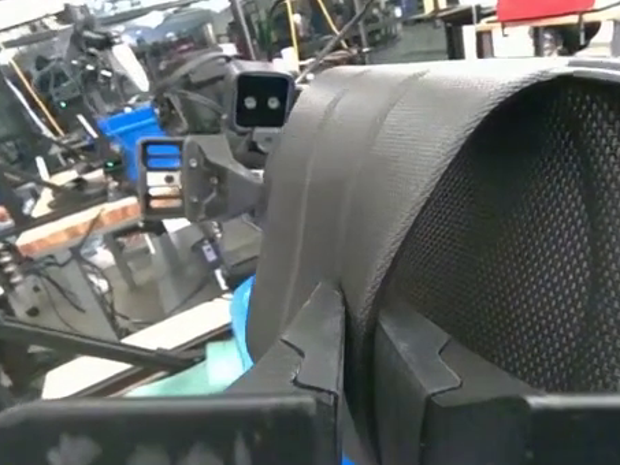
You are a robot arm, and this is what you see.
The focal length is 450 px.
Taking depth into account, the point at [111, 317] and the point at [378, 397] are 182 centimetres apart.
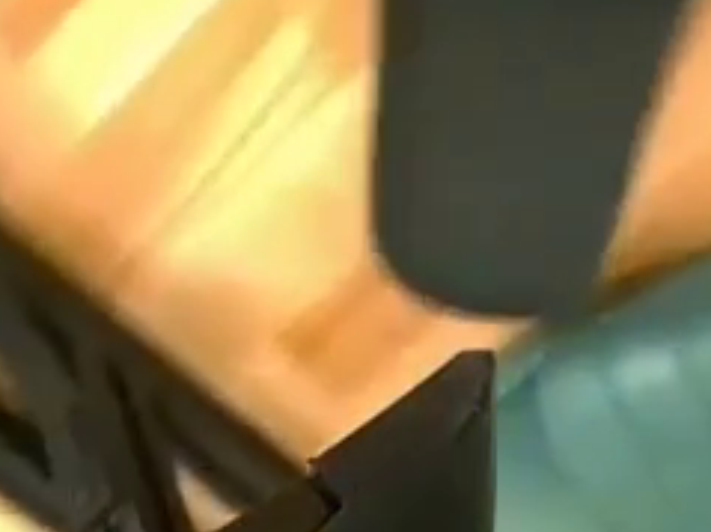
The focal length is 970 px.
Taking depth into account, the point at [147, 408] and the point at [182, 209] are 7 centimetres apart.
